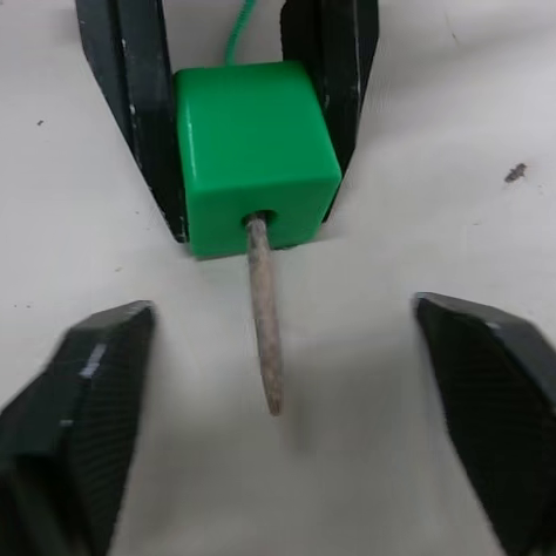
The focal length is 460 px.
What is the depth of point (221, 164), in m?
0.083
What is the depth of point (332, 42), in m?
0.091
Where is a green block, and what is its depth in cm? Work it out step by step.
Position in the image: (256, 149)
Endpoints: (182, 164), (332, 148)
Span in pixels = √((332 - 182)² + (164 - 148)²) = 151 px
Physical span ≈ 2.8 cm
Depth = focal length · physical span / span in pixels = 460 · 2.8 / 151 = 8.5 cm
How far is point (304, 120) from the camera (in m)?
0.088
